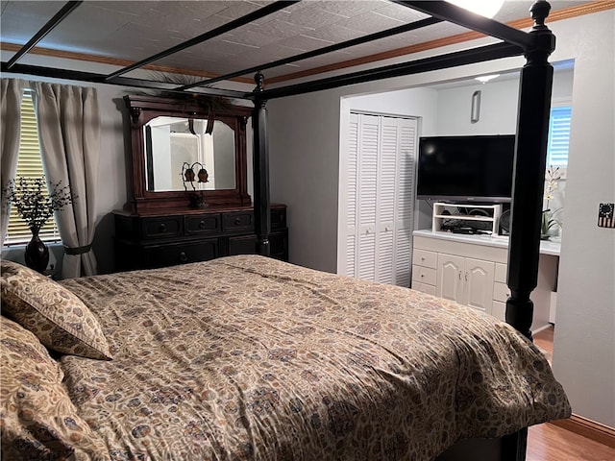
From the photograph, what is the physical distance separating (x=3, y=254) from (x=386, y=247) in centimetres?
353

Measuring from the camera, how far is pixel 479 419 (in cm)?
158

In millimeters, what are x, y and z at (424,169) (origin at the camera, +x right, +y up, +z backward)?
(1205, 630, -4699)

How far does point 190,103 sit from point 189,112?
3.5 inches

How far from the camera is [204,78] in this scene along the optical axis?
4.34 m

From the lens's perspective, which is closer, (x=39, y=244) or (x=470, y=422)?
(x=470, y=422)

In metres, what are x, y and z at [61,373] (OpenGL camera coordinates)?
(-0.67, -0.39, -1.24)

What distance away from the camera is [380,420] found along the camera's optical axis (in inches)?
51.5

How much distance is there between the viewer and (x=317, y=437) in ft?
3.83

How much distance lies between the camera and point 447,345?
1590mm

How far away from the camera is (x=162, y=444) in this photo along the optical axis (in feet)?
3.24

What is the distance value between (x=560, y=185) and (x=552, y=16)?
2105 mm

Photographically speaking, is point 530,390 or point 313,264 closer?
point 530,390

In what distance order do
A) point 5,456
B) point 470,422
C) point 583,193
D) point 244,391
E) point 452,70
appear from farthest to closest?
1. point 452,70
2. point 583,193
3. point 470,422
4. point 244,391
5. point 5,456

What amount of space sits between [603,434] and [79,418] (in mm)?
2686

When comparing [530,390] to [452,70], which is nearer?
[530,390]

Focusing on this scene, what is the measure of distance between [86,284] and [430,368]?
5.32 ft

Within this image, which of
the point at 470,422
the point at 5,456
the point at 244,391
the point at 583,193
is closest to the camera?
the point at 5,456

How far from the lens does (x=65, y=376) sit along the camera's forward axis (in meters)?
1.24

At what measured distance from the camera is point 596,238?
242cm

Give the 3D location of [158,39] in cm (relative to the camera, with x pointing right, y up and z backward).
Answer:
(-103, 131, -313)

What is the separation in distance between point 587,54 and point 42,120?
360cm

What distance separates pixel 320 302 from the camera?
1962 millimetres
